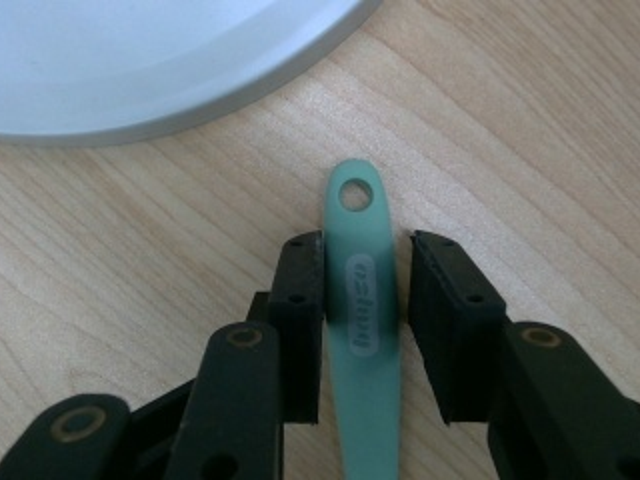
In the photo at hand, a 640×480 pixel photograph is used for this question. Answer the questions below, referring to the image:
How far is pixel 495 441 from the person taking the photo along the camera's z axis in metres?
0.070

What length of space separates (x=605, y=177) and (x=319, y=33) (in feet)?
0.261

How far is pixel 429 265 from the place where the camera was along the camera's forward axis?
0.266ft

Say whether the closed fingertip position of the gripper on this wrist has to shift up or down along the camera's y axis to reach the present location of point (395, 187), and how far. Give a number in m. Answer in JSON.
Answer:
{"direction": "up", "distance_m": 0.020}

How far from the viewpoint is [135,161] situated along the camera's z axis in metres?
0.110

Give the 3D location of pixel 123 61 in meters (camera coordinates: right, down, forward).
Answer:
(-0.045, -0.041, 0.100)

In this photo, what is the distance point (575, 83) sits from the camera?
10.7 centimetres

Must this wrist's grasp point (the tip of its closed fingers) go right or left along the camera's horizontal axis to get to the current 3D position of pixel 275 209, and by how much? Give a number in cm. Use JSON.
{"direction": "left", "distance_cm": 2.3}

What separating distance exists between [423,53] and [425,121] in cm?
1.7

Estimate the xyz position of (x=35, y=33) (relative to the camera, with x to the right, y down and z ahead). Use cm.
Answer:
(-6.5, -4.7, 10.0)

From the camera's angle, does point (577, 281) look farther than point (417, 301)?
Yes

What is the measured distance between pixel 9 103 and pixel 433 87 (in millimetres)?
100

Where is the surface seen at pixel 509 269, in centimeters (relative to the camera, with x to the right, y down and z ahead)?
(4.9, 0.7, 11.0)

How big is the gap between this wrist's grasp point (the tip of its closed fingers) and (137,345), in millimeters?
62

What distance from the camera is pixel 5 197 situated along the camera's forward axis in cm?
11.2

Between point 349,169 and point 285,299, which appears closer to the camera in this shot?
point 285,299

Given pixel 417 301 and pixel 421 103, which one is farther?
pixel 421 103

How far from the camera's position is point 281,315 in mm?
70

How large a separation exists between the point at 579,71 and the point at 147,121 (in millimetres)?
106

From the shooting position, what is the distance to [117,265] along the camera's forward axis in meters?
0.112

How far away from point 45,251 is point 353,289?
0.266ft

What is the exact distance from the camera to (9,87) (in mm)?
100

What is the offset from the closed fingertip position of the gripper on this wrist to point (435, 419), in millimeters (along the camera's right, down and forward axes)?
(18, 40, 0)

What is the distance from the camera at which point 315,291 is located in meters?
0.073
